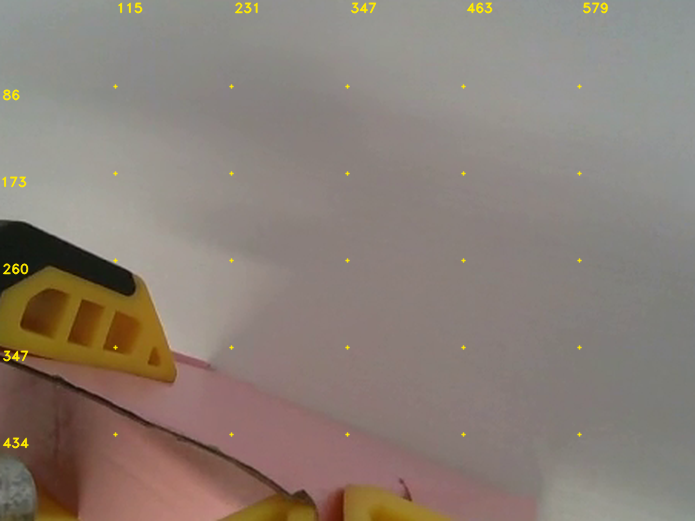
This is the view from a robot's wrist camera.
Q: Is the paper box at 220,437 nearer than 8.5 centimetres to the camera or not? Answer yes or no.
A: no
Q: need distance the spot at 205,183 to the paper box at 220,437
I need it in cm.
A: about 20 centimetres
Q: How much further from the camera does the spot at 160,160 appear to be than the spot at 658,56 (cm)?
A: about 10 centimetres
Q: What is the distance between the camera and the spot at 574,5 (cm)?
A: about 25 centimetres
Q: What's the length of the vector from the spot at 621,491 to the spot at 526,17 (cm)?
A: about 19 centimetres
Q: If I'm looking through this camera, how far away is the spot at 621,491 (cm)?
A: about 18 centimetres
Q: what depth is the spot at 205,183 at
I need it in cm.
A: about 31 centimetres
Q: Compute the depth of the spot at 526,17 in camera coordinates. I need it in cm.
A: about 26 centimetres
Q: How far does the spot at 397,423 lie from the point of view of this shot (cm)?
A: about 22 centimetres
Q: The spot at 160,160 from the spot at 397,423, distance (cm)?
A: about 20 centimetres
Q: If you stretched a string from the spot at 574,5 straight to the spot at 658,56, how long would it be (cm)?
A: about 4 centimetres
